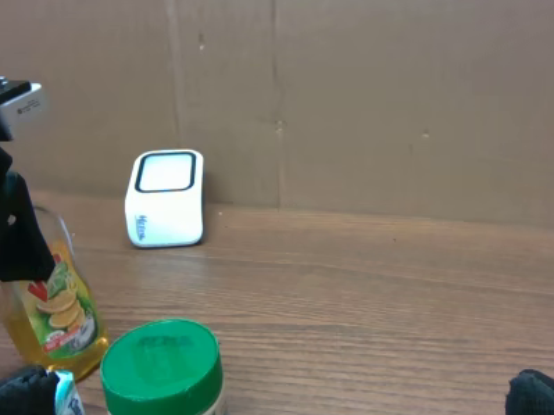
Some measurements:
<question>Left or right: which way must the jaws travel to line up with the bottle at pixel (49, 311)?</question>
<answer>Left</answer>
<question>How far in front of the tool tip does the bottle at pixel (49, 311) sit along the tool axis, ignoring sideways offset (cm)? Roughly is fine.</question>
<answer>About 19 cm</answer>
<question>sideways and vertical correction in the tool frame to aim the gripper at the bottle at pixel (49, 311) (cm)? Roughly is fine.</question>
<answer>Left 17 cm, then down 11 cm</answer>
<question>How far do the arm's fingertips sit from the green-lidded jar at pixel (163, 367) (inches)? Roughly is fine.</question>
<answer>About 7 in</answer>
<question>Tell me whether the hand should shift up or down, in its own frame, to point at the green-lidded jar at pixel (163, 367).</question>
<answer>Down</answer>
